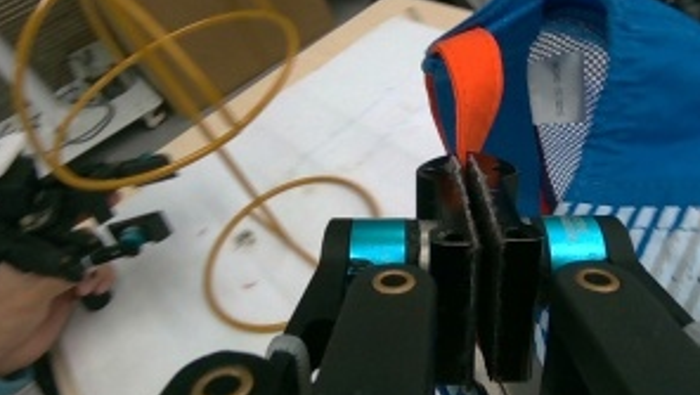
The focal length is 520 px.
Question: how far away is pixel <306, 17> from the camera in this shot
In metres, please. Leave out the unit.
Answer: 2.063

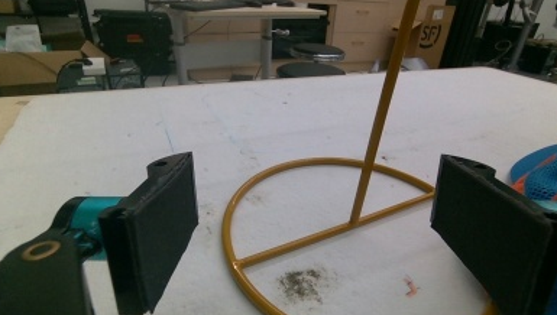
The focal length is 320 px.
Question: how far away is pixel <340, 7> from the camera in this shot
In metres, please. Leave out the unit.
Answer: 2.445

